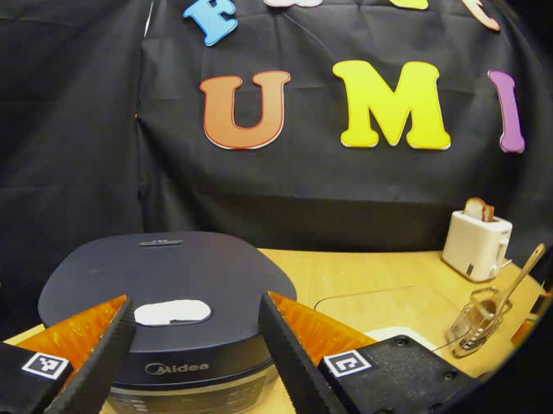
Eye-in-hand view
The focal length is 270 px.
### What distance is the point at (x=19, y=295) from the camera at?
I'd estimate 508 millimetres.

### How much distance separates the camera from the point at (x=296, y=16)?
About 636 millimetres.

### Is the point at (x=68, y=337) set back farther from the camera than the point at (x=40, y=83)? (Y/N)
N

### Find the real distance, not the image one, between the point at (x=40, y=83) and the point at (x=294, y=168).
It comes to 891 millimetres.

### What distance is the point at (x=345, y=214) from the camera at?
Around 729 millimetres.

